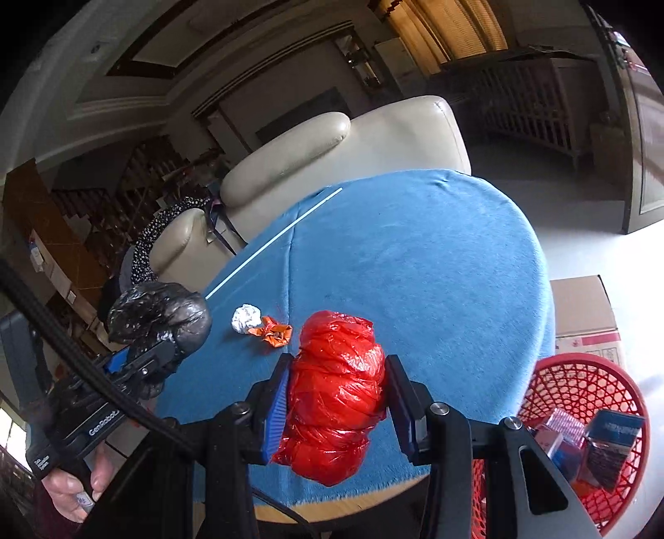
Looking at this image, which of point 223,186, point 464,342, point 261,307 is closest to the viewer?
point 464,342

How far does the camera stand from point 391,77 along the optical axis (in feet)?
9.816

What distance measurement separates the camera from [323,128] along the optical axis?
0.683 m

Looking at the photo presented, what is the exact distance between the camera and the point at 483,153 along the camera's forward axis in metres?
1.776

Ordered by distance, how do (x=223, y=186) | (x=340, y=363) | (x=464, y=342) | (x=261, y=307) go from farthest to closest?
(x=223, y=186) > (x=261, y=307) > (x=464, y=342) > (x=340, y=363)

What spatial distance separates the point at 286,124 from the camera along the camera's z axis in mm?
3688

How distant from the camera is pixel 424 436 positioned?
0.066m

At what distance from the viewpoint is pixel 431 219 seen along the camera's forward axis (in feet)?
1.334

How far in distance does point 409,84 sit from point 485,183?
4.223 m

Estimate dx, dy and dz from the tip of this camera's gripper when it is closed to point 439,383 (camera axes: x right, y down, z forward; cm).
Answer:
(9.6, 4.9, 8.5)

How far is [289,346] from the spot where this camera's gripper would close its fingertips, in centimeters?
24.4

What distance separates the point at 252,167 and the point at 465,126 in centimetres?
222.1

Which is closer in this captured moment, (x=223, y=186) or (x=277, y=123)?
(x=223, y=186)

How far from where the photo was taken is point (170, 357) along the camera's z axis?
0.591 ft

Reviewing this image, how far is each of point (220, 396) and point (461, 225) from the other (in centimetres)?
46.7

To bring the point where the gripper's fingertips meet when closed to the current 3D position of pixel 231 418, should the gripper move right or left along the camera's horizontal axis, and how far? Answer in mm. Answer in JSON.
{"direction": "left", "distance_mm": 34}

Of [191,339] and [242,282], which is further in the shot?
[242,282]

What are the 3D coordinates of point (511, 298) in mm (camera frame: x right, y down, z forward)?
(190, 7, 229)

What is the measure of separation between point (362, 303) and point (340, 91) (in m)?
4.628

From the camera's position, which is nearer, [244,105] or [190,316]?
[190,316]

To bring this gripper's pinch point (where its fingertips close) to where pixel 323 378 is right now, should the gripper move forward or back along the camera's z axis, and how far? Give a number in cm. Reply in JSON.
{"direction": "back", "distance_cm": 3.6}

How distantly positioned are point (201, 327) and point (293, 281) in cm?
29.6

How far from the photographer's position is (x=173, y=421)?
62 mm

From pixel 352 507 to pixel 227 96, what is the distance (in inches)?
203.82

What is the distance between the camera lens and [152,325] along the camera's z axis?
0.590ft

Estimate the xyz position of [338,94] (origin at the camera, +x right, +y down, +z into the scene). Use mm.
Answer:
(41, -3411, 3418)

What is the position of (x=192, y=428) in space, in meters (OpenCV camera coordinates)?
(-0.046, 0.043, 0.063)
